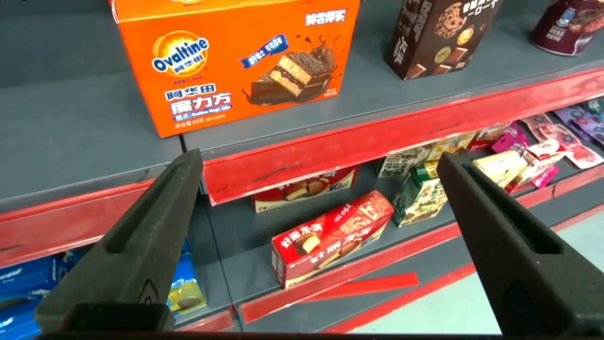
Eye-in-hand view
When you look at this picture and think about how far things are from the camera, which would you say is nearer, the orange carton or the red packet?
The orange carton
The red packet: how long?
Approx. 243 mm
